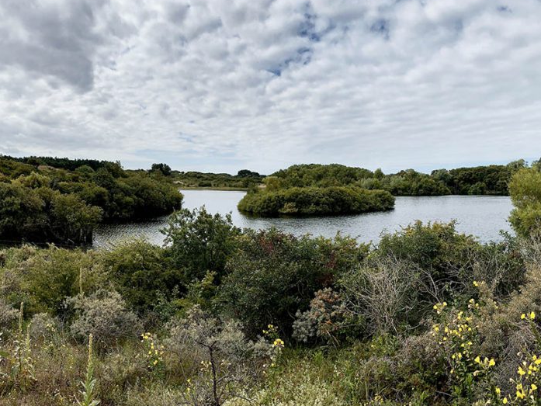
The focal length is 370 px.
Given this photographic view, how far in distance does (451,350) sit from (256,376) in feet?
8.12

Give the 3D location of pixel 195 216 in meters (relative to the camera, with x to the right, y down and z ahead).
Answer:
(-2.06, 0.38, 10.54)

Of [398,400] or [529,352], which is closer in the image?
[529,352]

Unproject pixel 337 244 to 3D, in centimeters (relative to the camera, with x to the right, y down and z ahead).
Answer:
(159, 99, 852)

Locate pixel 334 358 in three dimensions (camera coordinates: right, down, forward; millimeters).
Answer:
(1089, 2588, 6046)

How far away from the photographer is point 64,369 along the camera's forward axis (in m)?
4.97

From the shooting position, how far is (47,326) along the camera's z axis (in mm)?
6349

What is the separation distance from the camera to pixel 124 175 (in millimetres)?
53062

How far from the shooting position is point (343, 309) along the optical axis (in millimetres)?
6314

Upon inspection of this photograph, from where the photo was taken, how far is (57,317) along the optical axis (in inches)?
298

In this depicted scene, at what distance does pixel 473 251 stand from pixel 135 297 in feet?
24.8

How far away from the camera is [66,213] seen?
79.7ft

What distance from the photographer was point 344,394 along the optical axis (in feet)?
14.4

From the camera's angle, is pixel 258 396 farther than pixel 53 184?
No

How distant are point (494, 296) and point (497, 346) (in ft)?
6.41

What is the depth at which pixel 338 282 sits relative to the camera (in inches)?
273

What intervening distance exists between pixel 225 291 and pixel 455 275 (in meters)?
4.44

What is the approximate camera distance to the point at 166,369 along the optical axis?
213 inches

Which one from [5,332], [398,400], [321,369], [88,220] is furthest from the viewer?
[88,220]

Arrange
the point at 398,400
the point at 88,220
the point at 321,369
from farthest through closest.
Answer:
the point at 88,220
the point at 321,369
the point at 398,400

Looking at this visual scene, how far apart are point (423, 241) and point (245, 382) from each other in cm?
459

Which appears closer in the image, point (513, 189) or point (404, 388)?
point (404, 388)

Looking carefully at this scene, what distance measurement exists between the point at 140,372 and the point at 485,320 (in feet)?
15.3
